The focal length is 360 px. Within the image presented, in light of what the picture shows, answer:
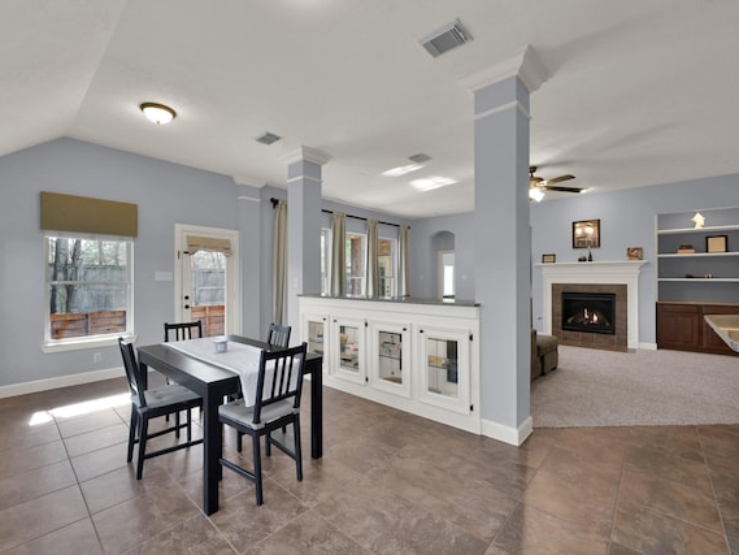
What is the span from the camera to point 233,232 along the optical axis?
5.50 meters

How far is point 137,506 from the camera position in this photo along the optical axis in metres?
1.97

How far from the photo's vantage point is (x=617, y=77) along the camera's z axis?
9.69 feet

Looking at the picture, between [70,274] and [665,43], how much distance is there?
19.9 ft

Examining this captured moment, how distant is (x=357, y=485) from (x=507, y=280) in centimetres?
179

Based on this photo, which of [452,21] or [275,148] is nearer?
[452,21]

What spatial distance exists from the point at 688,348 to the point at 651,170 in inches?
119

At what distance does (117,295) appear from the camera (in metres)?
4.48

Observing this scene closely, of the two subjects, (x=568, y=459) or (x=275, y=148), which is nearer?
(x=568, y=459)

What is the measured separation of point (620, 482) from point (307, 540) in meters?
1.94

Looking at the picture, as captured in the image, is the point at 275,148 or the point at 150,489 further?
the point at 275,148

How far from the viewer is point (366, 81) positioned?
2.98 meters

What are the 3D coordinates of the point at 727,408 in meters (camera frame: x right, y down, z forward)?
(3.45, 1.26, 3.54)

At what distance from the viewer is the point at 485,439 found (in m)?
2.84

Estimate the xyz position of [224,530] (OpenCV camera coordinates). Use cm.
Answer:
(-74, 129, 179)

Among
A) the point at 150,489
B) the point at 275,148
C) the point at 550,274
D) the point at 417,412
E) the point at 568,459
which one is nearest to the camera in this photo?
the point at 150,489

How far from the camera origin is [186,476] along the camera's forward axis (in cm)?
229

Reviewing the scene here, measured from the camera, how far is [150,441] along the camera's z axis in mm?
2781

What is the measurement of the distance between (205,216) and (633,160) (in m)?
6.11

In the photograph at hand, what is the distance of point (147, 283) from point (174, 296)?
1.25 ft

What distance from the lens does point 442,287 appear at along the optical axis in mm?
9639

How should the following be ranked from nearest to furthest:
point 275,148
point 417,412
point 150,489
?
point 150,489
point 417,412
point 275,148

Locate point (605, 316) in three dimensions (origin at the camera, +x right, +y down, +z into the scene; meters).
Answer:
(4.38, 0.72, 6.74)
